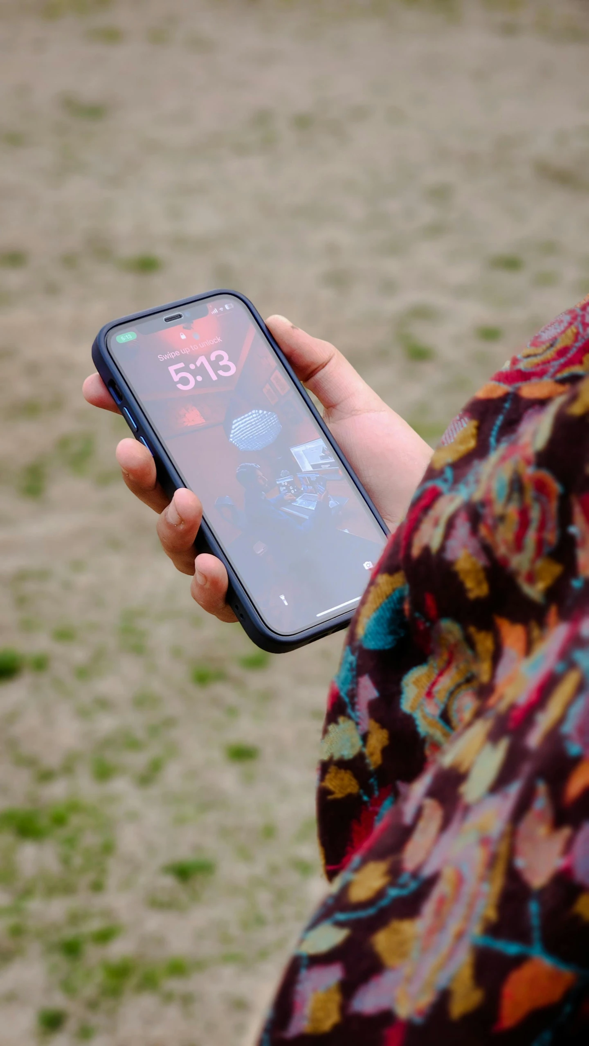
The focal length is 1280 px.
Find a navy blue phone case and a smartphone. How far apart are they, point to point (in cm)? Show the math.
Navy blue phone case: at (174, 478), depth ≈ 48.8 cm
Smartphone: at (246, 460), depth ≈ 49.7 cm
Offset across the image ≈ 2.8 cm
Depth offset = 49.7 - 48.8 = 0.9 cm
Straight-line distance = √(offset across the image² + depth offset²) = √(2.8² + 0.9²) = 2.9 cm
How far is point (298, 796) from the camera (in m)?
0.705
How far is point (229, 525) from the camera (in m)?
0.486
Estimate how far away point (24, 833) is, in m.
0.673
